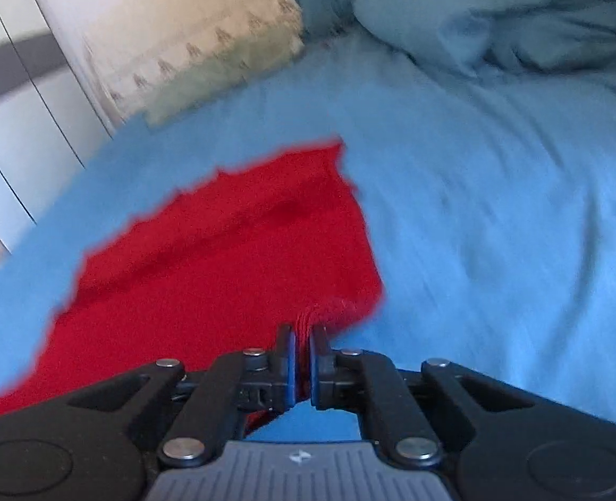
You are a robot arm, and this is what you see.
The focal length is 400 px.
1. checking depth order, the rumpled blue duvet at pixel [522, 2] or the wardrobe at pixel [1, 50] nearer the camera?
rumpled blue duvet
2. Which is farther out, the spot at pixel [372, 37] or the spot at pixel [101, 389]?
spot at pixel [372, 37]
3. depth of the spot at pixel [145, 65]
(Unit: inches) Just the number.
62.3
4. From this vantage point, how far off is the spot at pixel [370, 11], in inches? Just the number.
34.5
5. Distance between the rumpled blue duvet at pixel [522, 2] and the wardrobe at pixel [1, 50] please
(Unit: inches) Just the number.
73.5
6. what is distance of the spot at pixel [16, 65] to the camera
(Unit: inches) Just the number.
49.4
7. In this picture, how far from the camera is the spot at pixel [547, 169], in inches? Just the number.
12.6
